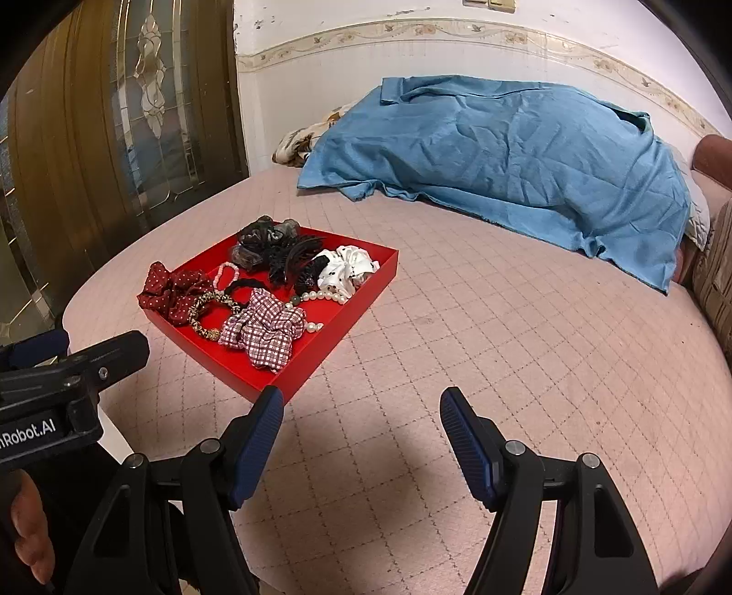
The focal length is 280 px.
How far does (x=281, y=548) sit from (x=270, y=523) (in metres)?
0.020

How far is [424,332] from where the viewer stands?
27.9cm

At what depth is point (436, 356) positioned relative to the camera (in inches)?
10.00

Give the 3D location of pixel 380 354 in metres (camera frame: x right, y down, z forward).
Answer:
(0.017, 0.035, 0.257)

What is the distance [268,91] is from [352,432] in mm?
1365

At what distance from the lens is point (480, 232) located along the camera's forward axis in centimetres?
46.2

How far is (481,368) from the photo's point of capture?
0.242 m

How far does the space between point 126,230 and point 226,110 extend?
2.178ft

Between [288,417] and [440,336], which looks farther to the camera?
[440,336]

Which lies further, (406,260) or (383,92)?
(383,92)

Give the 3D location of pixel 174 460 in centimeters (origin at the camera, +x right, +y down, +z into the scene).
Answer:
(-6.0, 4.6, 6.6)

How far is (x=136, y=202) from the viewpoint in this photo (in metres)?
0.717

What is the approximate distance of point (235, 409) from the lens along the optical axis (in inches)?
8.10

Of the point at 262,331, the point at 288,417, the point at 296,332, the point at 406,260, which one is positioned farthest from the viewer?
the point at 406,260

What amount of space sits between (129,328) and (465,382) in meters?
0.396

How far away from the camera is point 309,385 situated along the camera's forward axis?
22.9 centimetres

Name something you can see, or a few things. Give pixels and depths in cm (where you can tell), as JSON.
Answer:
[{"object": "red tray", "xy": [330, 337], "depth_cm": 24.6}, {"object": "white dotted scrunchie", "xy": [348, 268], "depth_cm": 29.7}, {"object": "blue cloth", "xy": [494, 160], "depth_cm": 47.5}, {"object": "plaid scrunchie", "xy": [266, 330], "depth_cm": 23.3}, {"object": "red dotted scrunchie", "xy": [172, 289], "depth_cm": 27.1}, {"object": "pearl bracelet", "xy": [327, 296]}]

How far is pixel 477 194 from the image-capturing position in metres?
0.539
